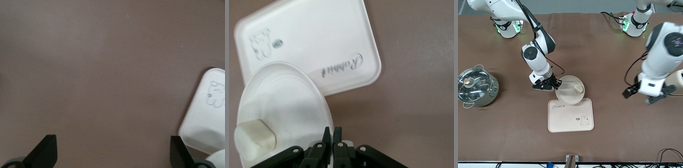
Q: How far back from the lens is the point at (141, 16) in meters?
A: approx. 0.484 meters
Q: Estimate how far from the lens the point at (211, 128) is. Answer in meters.
A: approx. 0.501 meters
Q: How far from the camera would you say the point at (223, 70) is in meters?
A: approx. 0.479 meters
Q: Estimate the real-world distance between the point at (211, 128) and the point at (223, 70). Answer in meters.
A: approx. 0.159 meters
Q: Estimate the distance that separates the point at (215, 81) and the point at (141, 16). Answer in meters.
A: approx. 0.259 meters
Q: Estimate how far from the lens the point at (64, 96) is. Answer in meters.
A: approx. 0.519 meters
Q: Determine whether the point at (220, 165) is positioned at a distance of less than 0.74 meters from the camera.
A: yep
Q: Check: the point at (215, 81) nearer than 1 meter to camera?
A: yep
